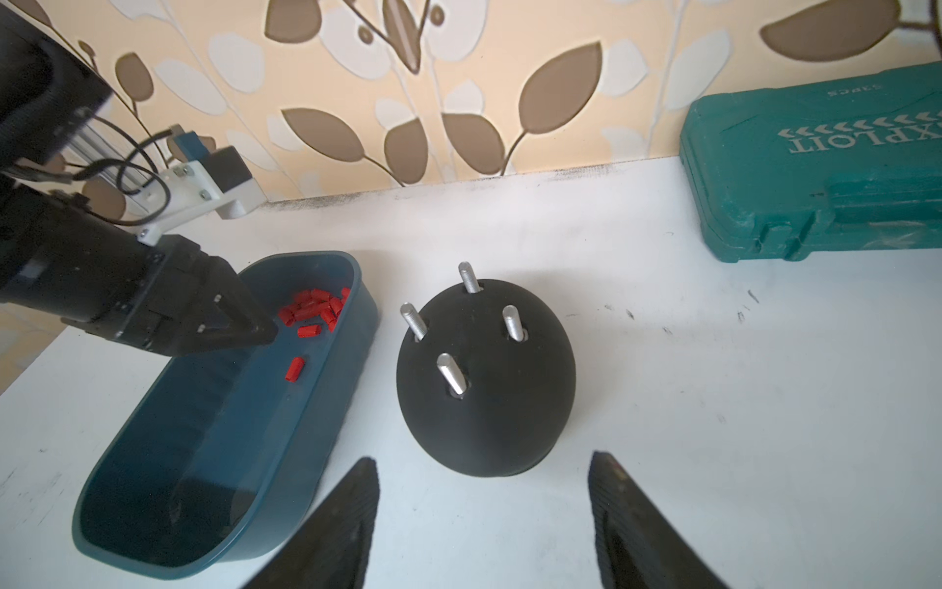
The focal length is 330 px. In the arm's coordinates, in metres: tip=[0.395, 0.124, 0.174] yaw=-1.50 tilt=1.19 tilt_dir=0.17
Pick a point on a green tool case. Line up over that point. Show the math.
Green tool case: pixel (812, 164)
Where the gripper would land: (540, 544)
Error right in the picture ≈ 0.258 m
Error up in the picture ≈ 0.231 m
Picture right, in the arm's axes = (cos(yaw), sin(yaw)) = (cos(-1.50), sin(-1.50)) = (0.071, -0.997)
Picture up, in the arm's axes = (-sin(yaw), cos(yaw)) = (0.997, 0.071)
Move = error right × picture right + error up × picture up = 0.258 × (0.071, -0.997) + 0.231 × (0.997, 0.071) = (0.249, -0.241) m
Goal = tip + move = (0.395, 0.124) + (0.249, -0.241) = (0.644, -0.117) m
Length of the move = √(0.249² + (-0.241)²) = 0.347 m
Lined up already (within 0.02 m)? 0.347 ≥ 0.02, so no
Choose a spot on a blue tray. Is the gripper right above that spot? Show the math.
Blue tray: pixel (201, 485)
Where the gripper would land: (540, 544)
Error right in the picture ≈ -0.297 m
Error up in the picture ≈ 0.042 m
Picture right, in the arm's axes = (cos(yaw), sin(yaw)) = (cos(-1.50), sin(-1.50)) = (0.071, -0.997)
Picture up, in the arm's axes = (-sin(yaw), cos(yaw)) = (0.997, 0.071)
Move = error right × picture right + error up × picture up = -0.297 × (0.071, -0.997) + 0.042 × (0.997, 0.071) = (0.021, 0.299) m
Goal = tip + move = (0.395, 0.124) + (0.021, 0.299) = (0.416, 0.423) m
Length of the move = √(0.021² + 0.299²) = 0.300 m
Lined up (within 0.02 m)? 0.300 ≥ 0.02, so no
